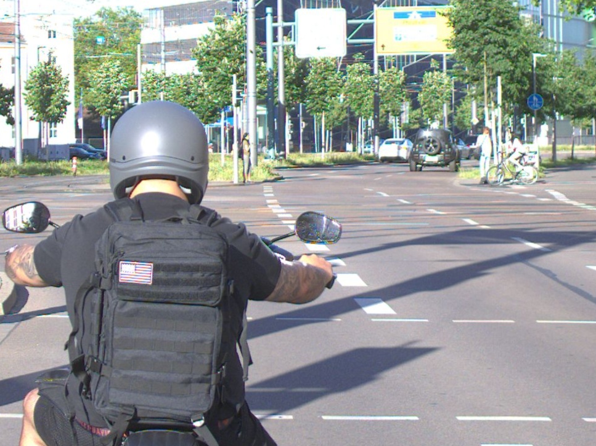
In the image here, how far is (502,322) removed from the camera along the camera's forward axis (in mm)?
17314

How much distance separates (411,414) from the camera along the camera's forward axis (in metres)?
11.5

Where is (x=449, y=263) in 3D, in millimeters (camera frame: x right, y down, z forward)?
(1713, 457, 23992)

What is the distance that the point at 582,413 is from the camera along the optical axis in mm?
11766

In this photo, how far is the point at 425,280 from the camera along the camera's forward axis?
21262 millimetres

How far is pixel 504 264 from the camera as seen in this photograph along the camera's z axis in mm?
24077

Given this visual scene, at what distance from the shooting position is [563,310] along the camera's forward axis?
1855 centimetres

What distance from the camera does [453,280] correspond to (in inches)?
834

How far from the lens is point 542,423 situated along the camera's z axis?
36.9ft

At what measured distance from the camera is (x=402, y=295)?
1972 centimetres
